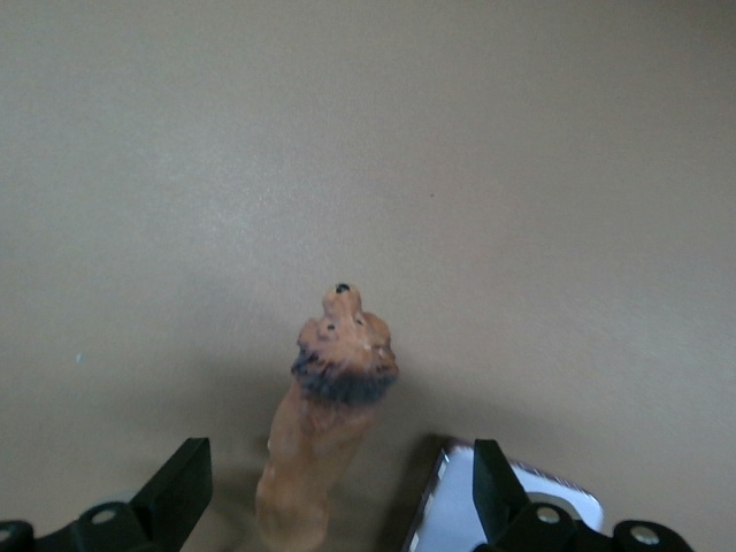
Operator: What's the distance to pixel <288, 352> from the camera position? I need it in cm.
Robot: 19.1 cm
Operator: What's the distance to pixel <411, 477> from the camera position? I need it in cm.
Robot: 19.5 cm
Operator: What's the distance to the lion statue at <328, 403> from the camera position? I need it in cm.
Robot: 13.5 cm
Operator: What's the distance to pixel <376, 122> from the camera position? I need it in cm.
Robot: 19.9 cm
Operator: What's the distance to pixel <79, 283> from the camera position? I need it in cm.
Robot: 18.3 cm
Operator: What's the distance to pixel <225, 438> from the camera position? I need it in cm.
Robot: 18.7 cm
